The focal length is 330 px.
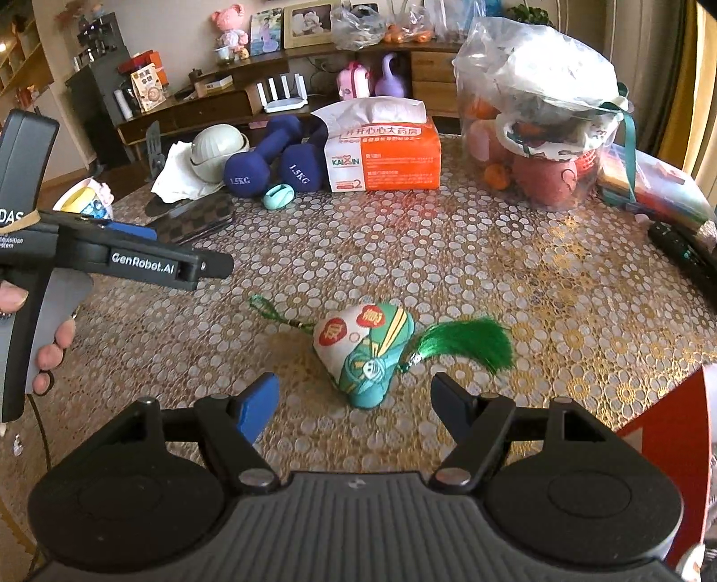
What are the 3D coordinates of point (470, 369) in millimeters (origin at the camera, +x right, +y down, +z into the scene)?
(87, 53, 239)

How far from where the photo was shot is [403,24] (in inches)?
45.31

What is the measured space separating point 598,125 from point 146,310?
52.9 centimetres

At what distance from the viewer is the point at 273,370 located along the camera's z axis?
257 mm

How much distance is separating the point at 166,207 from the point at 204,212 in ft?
0.46

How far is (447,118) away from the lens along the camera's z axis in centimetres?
136.8

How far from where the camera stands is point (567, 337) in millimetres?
241

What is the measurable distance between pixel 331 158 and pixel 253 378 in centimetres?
25.0

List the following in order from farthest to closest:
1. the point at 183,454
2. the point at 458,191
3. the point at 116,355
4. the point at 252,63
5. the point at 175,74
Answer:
the point at 175,74 > the point at 252,63 > the point at 458,191 > the point at 116,355 > the point at 183,454

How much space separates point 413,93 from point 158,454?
1606mm

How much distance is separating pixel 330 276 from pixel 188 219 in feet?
0.66

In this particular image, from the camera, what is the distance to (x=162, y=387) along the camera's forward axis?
0.839ft

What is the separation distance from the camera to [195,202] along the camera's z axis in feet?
1.31

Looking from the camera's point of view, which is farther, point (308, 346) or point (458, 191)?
point (458, 191)

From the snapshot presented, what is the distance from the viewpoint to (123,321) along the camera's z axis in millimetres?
312

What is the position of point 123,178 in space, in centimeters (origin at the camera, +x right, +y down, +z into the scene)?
(-165.2, -86.4, 186.2)

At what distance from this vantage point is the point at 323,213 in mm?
378

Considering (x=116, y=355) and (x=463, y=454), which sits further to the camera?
(x=116, y=355)

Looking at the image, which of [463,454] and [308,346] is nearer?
[463,454]

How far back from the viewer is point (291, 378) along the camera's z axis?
0.823 feet

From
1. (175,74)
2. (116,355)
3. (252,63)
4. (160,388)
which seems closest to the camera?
(160,388)

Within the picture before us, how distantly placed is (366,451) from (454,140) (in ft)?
1.49

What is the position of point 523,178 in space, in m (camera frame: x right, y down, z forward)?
(0.194, -0.140, 0.336)
